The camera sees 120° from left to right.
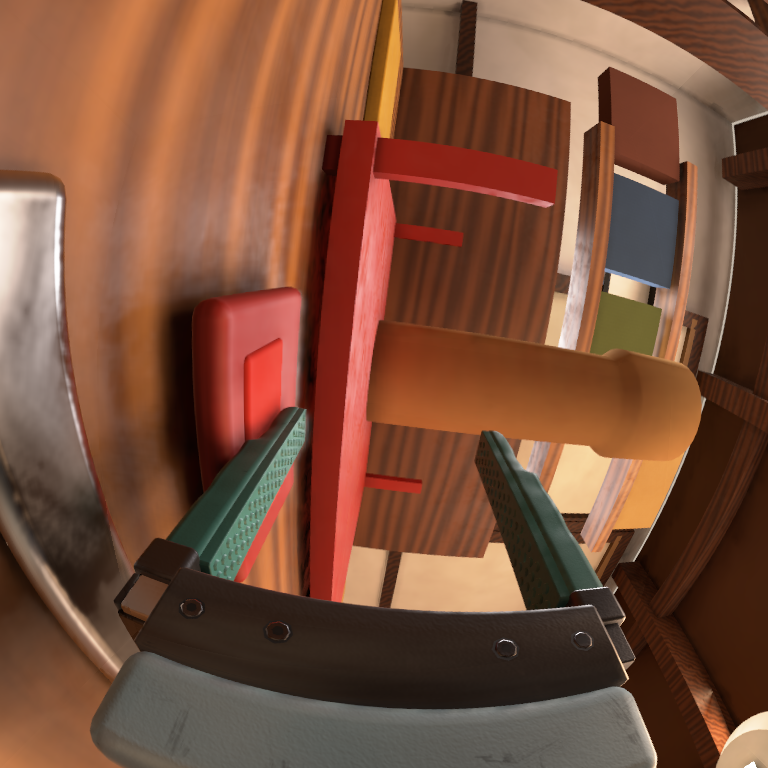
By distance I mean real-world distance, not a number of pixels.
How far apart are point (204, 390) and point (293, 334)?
2.96 inches

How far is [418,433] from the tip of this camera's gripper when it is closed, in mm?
893

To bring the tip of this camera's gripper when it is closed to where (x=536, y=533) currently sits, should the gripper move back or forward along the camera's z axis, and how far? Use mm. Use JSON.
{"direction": "back", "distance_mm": 73}

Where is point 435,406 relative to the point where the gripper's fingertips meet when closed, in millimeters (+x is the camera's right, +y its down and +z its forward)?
(77, 11, 399)

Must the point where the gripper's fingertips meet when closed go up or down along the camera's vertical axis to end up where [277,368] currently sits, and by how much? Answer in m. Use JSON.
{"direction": "up", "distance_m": 0.031}

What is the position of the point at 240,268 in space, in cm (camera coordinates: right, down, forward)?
(-6.5, -5.2, 15.2)

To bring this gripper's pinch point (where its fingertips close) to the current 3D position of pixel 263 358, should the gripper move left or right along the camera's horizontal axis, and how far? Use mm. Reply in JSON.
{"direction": "left", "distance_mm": 49}

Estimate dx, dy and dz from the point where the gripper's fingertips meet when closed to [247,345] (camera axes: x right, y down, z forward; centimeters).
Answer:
(-5.1, -3.7, -4.7)

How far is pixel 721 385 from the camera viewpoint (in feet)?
4.120

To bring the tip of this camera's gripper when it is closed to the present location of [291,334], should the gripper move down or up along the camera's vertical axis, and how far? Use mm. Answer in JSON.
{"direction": "up", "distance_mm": 48}

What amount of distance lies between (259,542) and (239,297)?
4.31 inches

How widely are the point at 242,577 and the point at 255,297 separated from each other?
0.115m

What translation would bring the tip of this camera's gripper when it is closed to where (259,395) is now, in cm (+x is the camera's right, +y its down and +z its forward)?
(-5.1, -2.0, -3.4)

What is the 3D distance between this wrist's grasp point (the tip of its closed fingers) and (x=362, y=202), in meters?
0.176

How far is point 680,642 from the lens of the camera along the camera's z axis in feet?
3.731

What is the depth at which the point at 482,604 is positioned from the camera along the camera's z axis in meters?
1.965

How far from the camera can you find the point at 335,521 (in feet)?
1.075

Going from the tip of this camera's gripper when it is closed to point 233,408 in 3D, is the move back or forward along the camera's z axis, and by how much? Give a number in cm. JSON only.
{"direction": "back", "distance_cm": 5.2}

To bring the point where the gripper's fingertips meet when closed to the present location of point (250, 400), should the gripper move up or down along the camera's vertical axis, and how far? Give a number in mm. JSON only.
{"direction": "up", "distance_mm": 18}

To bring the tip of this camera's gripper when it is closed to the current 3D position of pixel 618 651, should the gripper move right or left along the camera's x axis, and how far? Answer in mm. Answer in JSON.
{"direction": "right", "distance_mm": 46}
